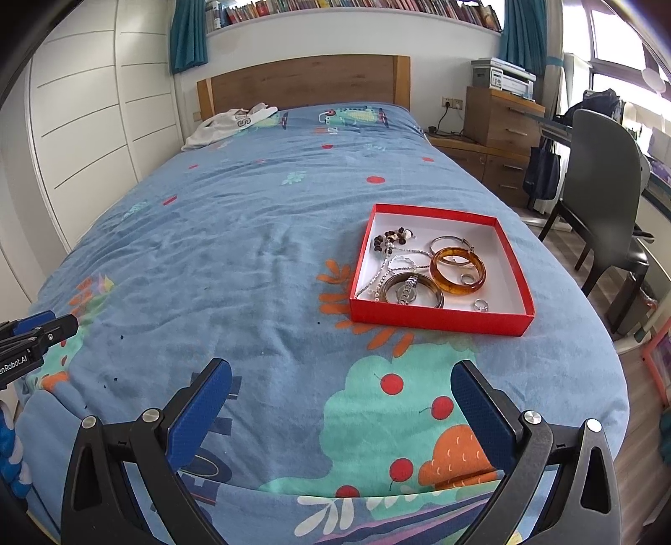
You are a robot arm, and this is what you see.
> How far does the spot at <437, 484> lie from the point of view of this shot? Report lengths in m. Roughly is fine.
0.15 m
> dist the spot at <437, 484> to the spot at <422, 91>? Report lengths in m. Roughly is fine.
2.08 m
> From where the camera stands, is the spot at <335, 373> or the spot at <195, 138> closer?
The spot at <335, 373>
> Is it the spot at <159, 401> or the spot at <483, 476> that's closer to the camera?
The spot at <483, 476>
